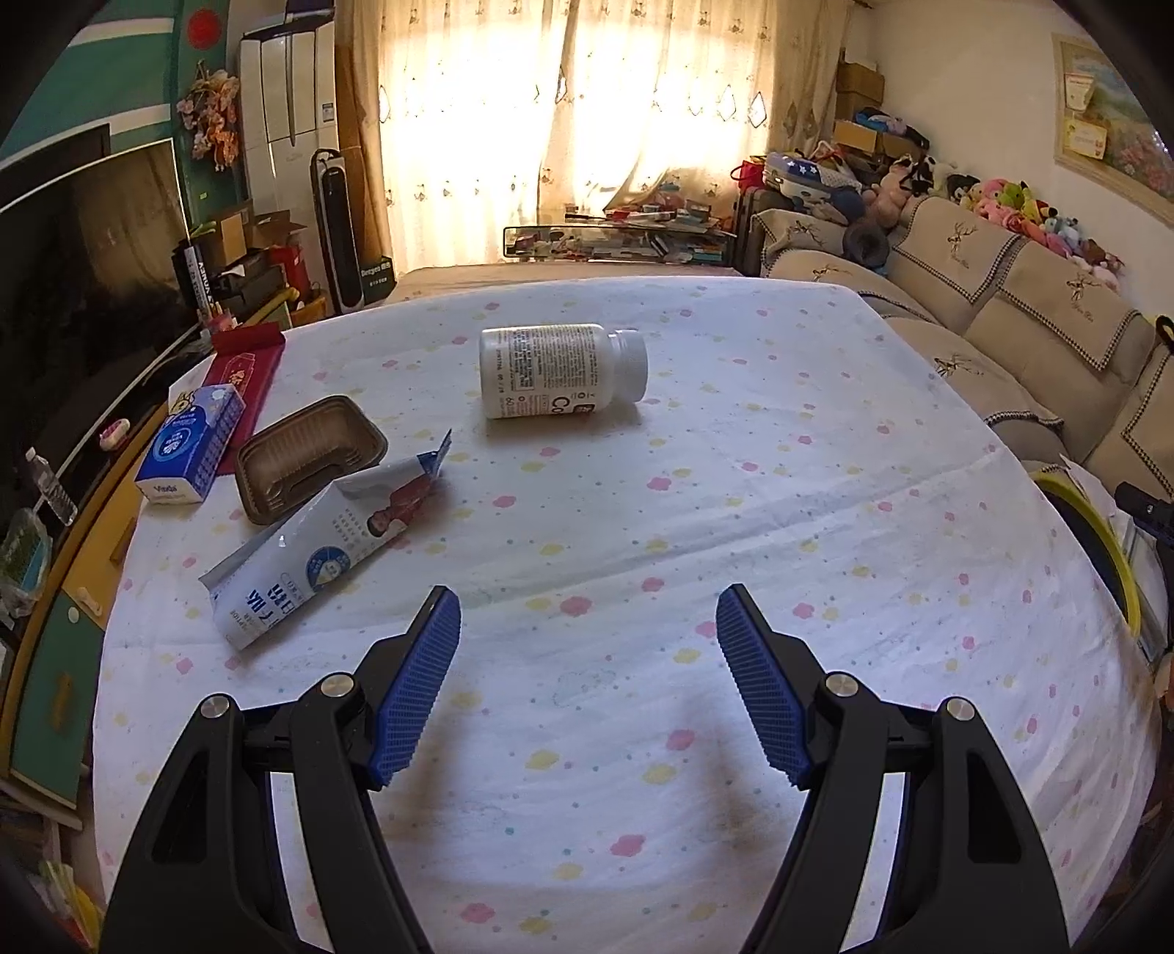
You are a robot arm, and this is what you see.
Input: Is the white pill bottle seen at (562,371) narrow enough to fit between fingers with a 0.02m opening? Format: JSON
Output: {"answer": false}
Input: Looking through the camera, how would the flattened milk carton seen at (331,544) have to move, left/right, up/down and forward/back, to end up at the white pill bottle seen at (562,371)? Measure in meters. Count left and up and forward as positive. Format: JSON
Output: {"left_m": -0.085, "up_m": 0.076, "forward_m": 0.060}
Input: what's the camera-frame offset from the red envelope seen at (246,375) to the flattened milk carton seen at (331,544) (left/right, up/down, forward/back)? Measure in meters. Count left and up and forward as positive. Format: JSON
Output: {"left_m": -0.137, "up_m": -0.097, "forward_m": -0.092}
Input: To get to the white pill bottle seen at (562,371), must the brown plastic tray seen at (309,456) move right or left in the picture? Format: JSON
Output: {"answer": "right"}
